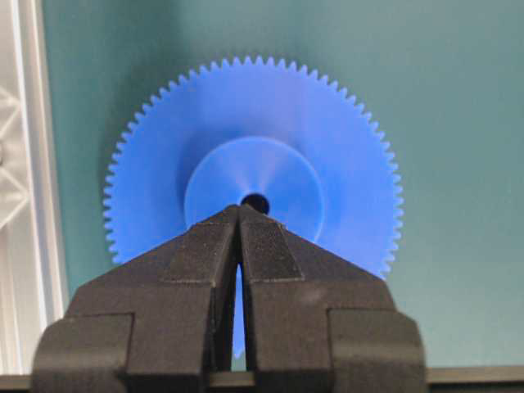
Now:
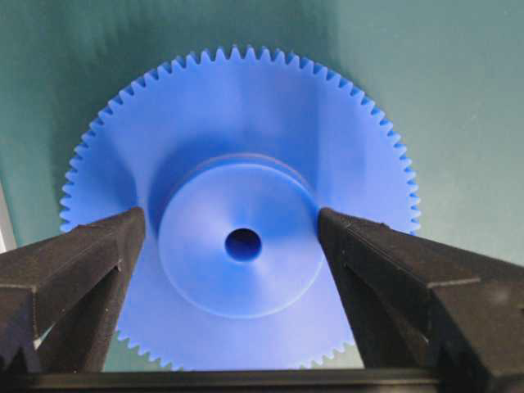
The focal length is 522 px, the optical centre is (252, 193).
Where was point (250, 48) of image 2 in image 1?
[258, 57]
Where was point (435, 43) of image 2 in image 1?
[398, 62]
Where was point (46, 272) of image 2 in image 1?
on the gripper
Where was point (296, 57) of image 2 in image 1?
[294, 63]
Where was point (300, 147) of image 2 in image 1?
[300, 132]
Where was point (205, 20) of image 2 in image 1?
[225, 47]
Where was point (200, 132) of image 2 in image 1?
[220, 120]
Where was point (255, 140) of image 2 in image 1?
[263, 126]
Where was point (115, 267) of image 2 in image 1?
on the gripper
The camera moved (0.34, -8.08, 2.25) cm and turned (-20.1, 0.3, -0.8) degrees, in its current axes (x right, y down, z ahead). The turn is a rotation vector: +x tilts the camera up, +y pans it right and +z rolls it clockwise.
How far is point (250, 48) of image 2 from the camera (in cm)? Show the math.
In image 1: (258, 57)
Lens distortion: small
Without the rotation = (258, 57) rotated by (20.1, -0.3, 0.8) degrees = (260, -168)
Shift in y = -168 − 48 = -216 px
Pixels from centre = -168 − 193 = -361 px
Depth = (focal length × move down − pixels from centre × move ahead) ÷ shift = (522 × (-8.08) − (-361) × 2.25) ÷ (-216) = (-4217.76 − (-812.25)) ÷ (-216) = -3405.51 ÷ (-216) = 15.8 cm
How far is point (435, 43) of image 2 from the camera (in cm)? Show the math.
In image 1: (398, 62)
Lens distortion: small
Without the rotation = (398, 62) rotated by (20.1, -0.3, 0.8) degrees = (423, -159)
Shift in y = -159 − 43 = -202 px
Pixels from centre = -159 − 193 = -352 px
Depth = (focal length × move down − pixels from centre × move ahead) ÷ shift = (522 × (-8.08) − (-352) × 2.25) ÷ (-202) = (-4217.76 − (-792)) ÷ (-202) = -3425.76 ÷ (-202) = 17.0 cm
